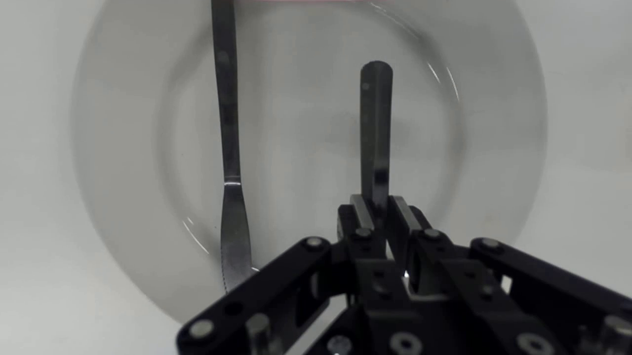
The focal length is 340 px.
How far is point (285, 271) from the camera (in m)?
0.10
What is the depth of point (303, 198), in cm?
21.1
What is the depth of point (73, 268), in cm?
22.3
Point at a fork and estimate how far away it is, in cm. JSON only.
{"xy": [376, 124], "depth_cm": 16.0}
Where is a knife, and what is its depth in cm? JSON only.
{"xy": [228, 118], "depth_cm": 18.7}
